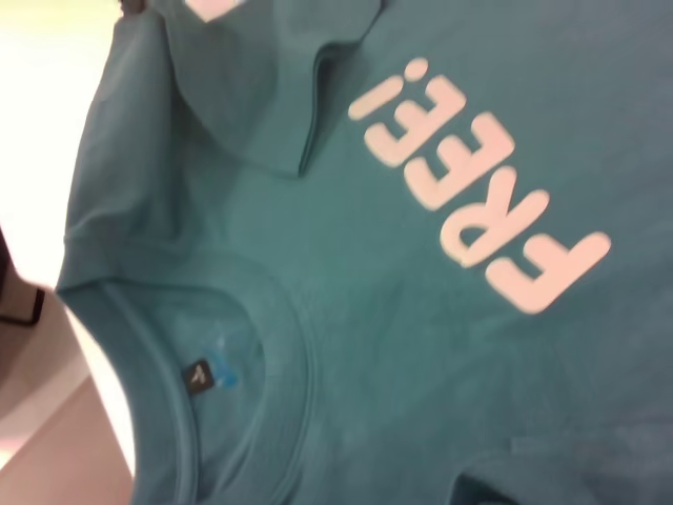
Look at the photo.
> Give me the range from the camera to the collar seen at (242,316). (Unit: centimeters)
34.4 cm.
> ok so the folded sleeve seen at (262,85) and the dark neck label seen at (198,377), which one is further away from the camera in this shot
The folded sleeve.
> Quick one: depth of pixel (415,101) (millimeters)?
360 mm.
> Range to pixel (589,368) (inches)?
10.2 in.
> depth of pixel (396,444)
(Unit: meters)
0.278 m.
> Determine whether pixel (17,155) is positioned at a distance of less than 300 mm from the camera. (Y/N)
N.
